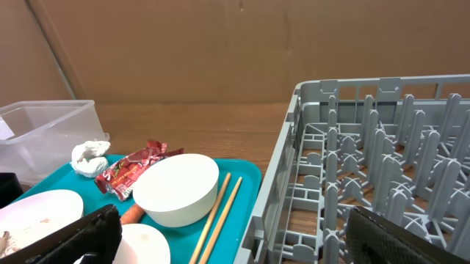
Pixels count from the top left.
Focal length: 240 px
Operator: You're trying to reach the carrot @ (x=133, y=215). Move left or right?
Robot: left
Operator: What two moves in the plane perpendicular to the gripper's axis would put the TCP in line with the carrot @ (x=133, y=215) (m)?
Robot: left: 0.137 m, down: 0.167 m
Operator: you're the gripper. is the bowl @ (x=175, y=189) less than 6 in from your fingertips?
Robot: nope
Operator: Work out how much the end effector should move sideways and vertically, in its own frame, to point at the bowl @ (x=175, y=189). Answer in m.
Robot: left: 0.081 m, down: 0.139 m
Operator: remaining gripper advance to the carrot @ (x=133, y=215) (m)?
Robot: 0.173 m
